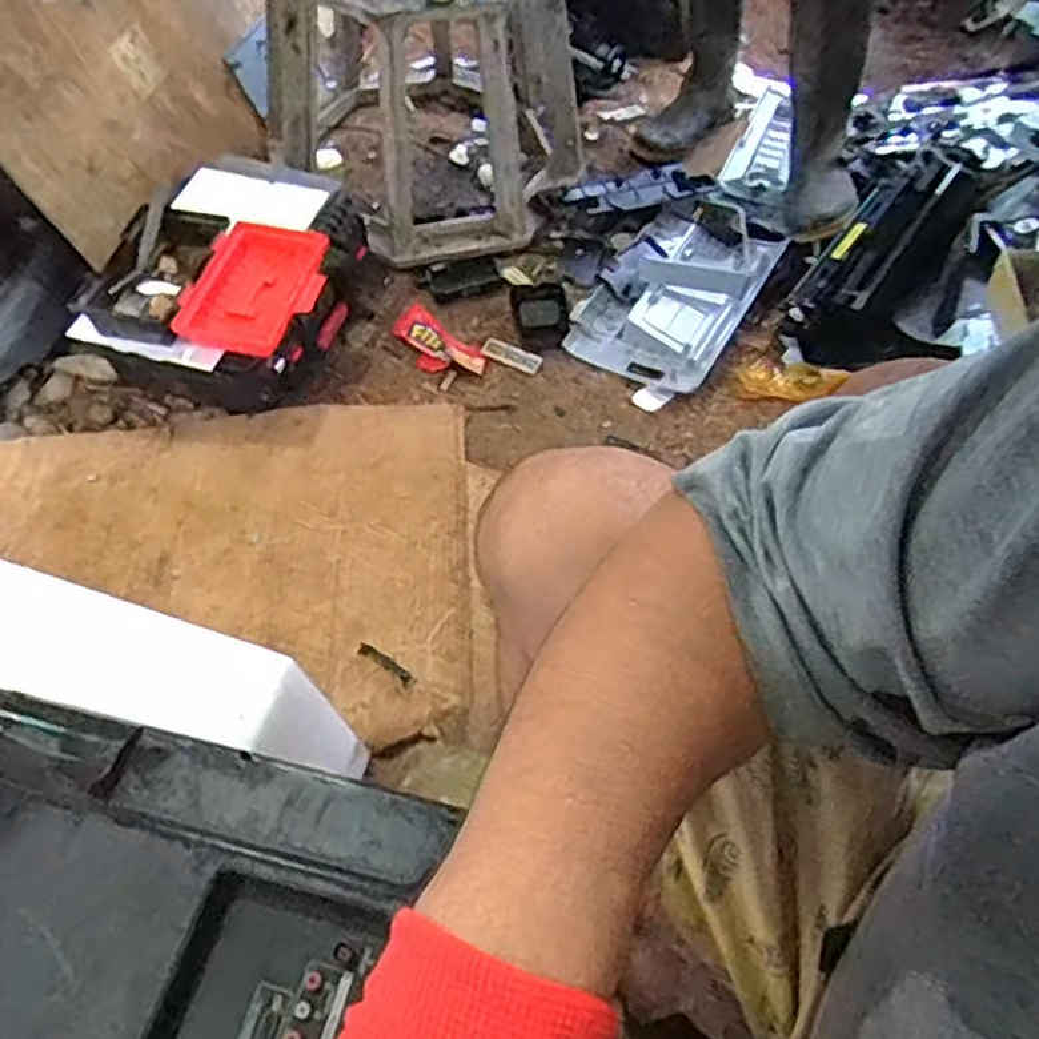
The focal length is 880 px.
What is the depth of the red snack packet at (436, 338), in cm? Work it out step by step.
Opposite edges: (402, 313), (481, 376)
Real span ≈ 14.4 cm
Apparent span = sqrt((481 - 402)^2 + (376 - 313)^2) = 101 px
Depth = focal length * real span / apparent span = 880 * 14.4 / 101 = 125.5 cm
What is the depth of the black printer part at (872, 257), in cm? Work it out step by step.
Opposite edges: (932, 145), (932, 356)
Real span ≈ 30.1 cm
Apparent span = 356 - 145 = 211 px
Depth = focal length * real span / apparent span = 880 * 30.1 / 211 = 125.5 cm
